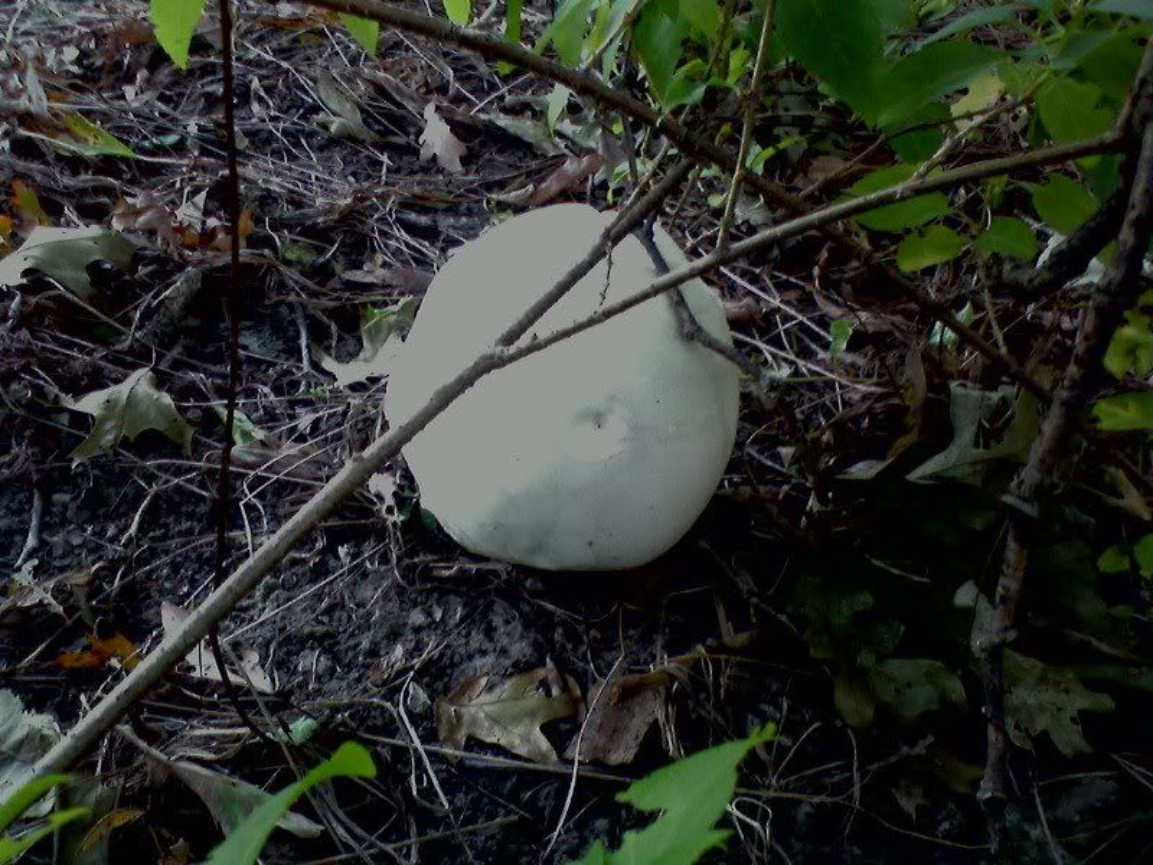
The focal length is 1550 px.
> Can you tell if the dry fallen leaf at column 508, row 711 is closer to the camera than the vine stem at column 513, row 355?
no
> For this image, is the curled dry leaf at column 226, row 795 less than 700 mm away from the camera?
no
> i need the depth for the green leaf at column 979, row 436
Roughly 1094 mm from the viewpoint.
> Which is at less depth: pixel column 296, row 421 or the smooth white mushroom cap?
The smooth white mushroom cap is nearer.
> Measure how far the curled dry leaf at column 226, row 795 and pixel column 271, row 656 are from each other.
I'd say 133 mm.
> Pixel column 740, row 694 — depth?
The camera is 1077 mm from pixel column 740, row 694.
